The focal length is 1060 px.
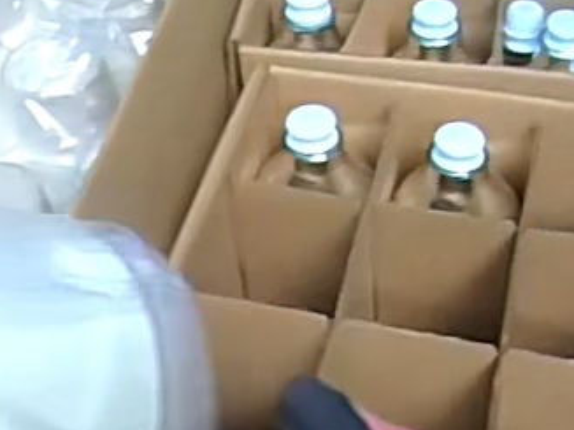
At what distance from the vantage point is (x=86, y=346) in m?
0.36

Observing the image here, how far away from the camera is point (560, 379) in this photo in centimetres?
73.0

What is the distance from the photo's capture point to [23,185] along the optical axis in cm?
75.2

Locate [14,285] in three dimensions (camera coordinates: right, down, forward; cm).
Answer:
(-8.5, 2.2, 35.2)

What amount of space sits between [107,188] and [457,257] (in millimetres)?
272

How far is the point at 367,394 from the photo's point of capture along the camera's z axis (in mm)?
704

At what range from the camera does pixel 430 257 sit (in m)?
0.83

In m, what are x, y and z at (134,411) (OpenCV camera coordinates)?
(-0.050, 0.065, 0.370)

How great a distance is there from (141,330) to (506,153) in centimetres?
51.7

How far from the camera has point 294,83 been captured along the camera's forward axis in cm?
85.5

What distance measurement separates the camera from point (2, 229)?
0.36 meters

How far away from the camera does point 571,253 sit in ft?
2.58

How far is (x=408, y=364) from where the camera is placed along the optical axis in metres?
0.70

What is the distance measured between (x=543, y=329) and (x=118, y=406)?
0.51m

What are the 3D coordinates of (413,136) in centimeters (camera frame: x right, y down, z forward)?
(10.2, -6.4, 84.9)

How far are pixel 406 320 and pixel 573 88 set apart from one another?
23.0 cm

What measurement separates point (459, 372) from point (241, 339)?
14.6 centimetres
